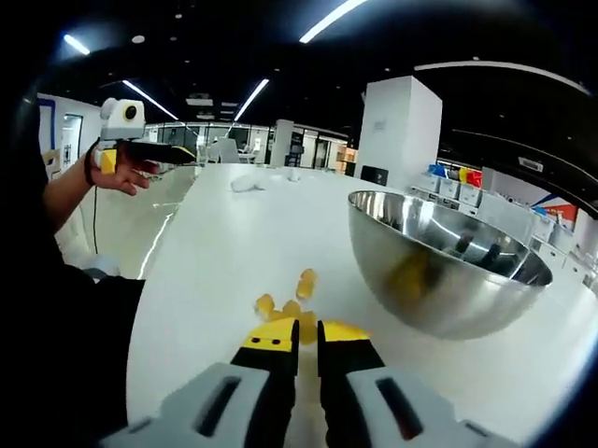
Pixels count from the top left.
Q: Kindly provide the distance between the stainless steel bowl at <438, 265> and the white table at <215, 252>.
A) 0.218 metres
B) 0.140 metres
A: A
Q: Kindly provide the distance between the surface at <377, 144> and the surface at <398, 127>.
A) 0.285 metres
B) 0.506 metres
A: B
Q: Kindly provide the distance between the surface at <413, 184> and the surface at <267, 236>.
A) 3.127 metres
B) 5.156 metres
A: A
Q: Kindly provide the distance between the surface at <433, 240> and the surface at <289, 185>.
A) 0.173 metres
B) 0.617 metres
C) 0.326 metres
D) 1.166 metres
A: B
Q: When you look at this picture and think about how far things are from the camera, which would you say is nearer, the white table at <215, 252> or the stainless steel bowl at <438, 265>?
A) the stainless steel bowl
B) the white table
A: A
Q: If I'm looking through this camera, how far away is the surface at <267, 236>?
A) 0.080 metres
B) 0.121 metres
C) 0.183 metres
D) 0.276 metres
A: D
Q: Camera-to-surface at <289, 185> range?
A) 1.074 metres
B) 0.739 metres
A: B
